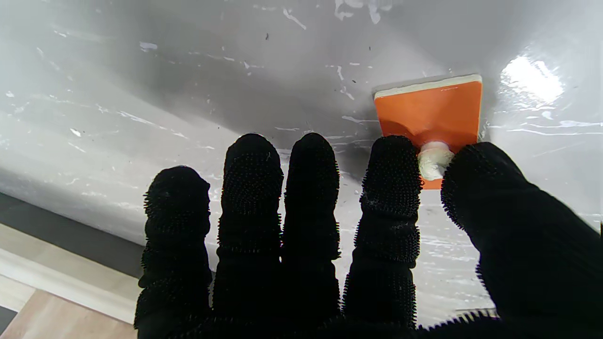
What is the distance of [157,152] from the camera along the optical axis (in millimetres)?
160

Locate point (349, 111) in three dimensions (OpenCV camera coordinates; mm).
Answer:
(19, -23, 96)

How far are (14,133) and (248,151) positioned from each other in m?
0.24

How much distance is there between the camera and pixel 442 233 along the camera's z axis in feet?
0.49

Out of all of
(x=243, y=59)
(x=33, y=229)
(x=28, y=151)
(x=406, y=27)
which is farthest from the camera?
(x=33, y=229)

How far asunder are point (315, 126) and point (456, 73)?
0.05 metres

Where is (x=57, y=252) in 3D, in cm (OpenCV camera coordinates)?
(-38.1, 12.7, 40.3)

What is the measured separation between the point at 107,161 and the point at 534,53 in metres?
0.24

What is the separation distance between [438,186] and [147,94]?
138mm

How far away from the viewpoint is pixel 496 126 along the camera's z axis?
8.4 cm

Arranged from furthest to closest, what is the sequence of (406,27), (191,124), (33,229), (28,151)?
1. (33,229)
2. (28,151)
3. (191,124)
4. (406,27)

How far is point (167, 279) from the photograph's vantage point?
85mm

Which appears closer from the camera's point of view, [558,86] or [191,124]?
[558,86]

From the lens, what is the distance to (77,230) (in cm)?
43.0

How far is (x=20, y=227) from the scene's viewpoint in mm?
397

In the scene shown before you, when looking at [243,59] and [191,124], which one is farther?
[191,124]

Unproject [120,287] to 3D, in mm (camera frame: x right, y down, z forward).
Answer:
(-286, 186, 413)

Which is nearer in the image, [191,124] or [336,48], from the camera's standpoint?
[336,48]

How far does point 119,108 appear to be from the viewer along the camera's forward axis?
132 mm

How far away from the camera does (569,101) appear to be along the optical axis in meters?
0.07

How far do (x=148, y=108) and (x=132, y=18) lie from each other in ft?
0.15

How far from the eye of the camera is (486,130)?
0.09m
